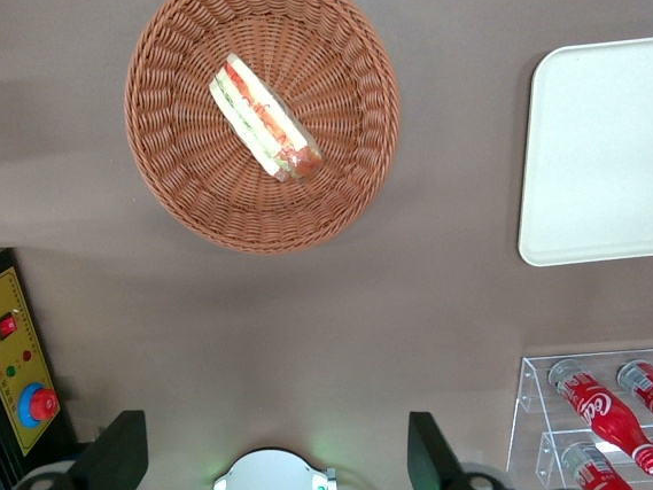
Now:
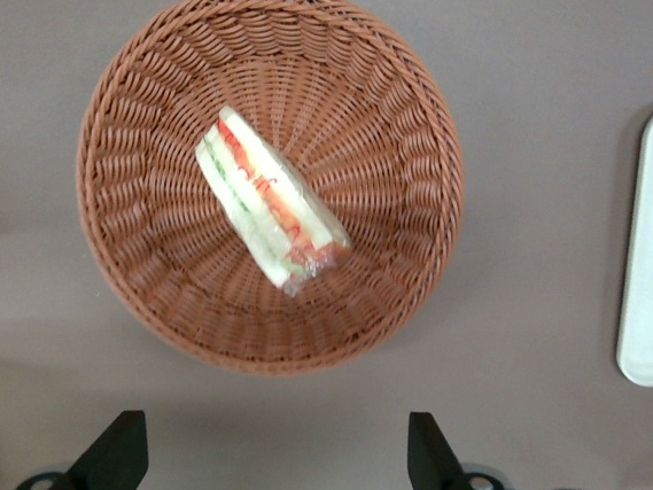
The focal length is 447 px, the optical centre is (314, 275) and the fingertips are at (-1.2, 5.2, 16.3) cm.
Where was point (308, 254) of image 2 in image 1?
[292, 154]
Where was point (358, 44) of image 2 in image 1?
[325, 8]
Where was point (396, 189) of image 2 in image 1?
[355, 117]
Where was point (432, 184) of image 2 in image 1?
[379, 111]
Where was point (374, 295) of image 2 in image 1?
[340, 195]
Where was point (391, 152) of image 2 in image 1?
[351, 89]
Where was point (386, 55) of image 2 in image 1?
[344, 17]
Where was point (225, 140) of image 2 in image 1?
[231, 78]
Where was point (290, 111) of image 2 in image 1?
[278, 57]
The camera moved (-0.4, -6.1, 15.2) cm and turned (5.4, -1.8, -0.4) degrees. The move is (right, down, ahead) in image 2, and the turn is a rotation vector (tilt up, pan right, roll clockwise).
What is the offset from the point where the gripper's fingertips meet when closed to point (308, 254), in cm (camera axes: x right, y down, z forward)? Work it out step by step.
Same point in image 1: (292, 154)
Lens distortion: small
With the camera's turn undone = (292, 154) rotated by (-5.4, 1.8, 0.4) degrees = (307, 198)
Disparity in y = 198 - 254 = -56 px
Pixels from centre = 198 - 275 = -77 px
Depth = (focal length · move down - pixels from centre · move ahead) / disparity = (447 · (-6.1) - (-77) · 15.2) / (-56) = (-2726.7 - (-1170.4)) / (-56) = -1556.3 / (-56) = 27.8 cm
Right of the camera = (x - centre x) · depth / focal length = (308 - 314) · 27.8 / 447 = -0.4 cm
Down from the camera = (y - centre y) · depth / focal length = (254 - 275) · 27.8 / 447 = -1.3 cm
Offset = (right, down, depth) - fingertips = (-0.4, -1.3, 27.8) - (-1.2, 5.2, 16.3) = (0.8, -6.5, 11.5) cm
Is that point where the fingertips would close? no
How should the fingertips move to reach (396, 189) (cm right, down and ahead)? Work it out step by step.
Same point in image 1: (355, 117)
Lens distortion: small
With the camera's turn undone = (355, 117) rotated by (-5.4, 1.8, 0.4) degrees = (369, 163)
Disparity in x = 369 - 396 = -27 px
Pixels from centre = 369 - 314 = 55 px
Depth = (focal length · move right - pixels from centre · move ahead) / disparity = (447 · (-0.4) - 55 · 15.2) / (-27) = (-178.8 - 836) / (-27) = -1014.8 / (-27) = 37.6 cm
Right of the camera = (x - centre x) · depth / focal length = (396 - 314) · 37.6 / 447 = 6.9 cm
Down from the camera = (y - centre y) · depth / focal length = (189 - 275) · 37.6 / 447 = -7.2 cm
Offset = (right, down, depth) - fingertips = (6.9, -7.2, 37.6) - (-1.2, 5.2, 16.3) = (8.1, -12.4, 21.3) cm
Is that point where the fingertips would close? no
